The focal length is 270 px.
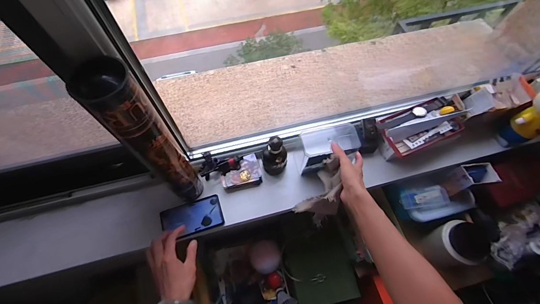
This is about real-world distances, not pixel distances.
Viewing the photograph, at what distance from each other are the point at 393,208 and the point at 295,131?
38.5cm

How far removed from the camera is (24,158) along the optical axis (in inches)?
26.72

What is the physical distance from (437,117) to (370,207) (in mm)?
327

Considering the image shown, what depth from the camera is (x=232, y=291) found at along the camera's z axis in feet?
2.67

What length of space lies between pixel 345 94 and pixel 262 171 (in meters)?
0.34

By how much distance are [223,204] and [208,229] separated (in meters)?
0.07

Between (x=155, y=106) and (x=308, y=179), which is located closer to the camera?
(x=155, y=106)

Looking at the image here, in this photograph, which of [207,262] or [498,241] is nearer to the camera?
[498,241]

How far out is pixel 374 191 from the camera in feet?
2.72

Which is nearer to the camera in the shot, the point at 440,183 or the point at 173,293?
the point at 173,293

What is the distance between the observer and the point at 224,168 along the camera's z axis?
64.5cm

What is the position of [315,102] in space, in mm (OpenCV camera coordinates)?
(130, -142, 762)

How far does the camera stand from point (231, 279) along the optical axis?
827 millimetres

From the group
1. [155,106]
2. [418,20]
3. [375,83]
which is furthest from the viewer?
[418,20]

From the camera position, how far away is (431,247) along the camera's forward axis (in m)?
0.74

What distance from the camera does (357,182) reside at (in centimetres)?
51.4

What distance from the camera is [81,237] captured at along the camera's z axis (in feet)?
2.03

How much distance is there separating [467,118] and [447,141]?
77 mm

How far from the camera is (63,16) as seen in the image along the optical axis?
0.894 feet

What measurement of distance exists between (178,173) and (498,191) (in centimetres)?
83.4

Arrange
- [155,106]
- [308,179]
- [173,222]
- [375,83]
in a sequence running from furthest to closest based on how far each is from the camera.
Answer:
[375,83] > [308,179] > [173,222] > [155,106]

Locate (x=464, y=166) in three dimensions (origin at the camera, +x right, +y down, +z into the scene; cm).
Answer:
(47.2, 3.5, 64.7)

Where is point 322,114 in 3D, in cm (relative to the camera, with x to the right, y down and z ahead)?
(14.5, -10.3, 74.0)
